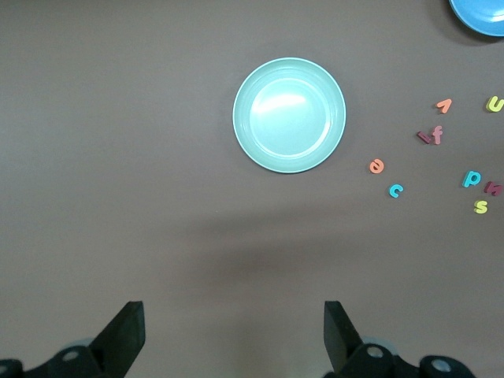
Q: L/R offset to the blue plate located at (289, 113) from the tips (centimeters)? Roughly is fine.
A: About 7 cm to the right.
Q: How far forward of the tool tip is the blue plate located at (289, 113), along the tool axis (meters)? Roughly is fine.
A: About 0.40 m along the axis.
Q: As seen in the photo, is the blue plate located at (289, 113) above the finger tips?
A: Yes.
